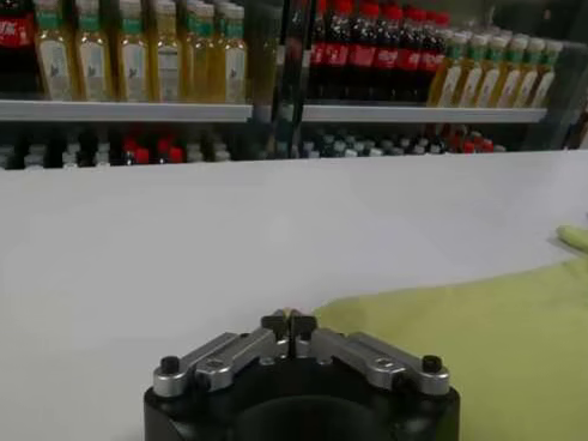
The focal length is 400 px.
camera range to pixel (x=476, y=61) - 45 in
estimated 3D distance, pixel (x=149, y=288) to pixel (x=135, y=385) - 3 in
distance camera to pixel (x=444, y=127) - 56 in
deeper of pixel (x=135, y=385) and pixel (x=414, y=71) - pixel (x=414, y=71)
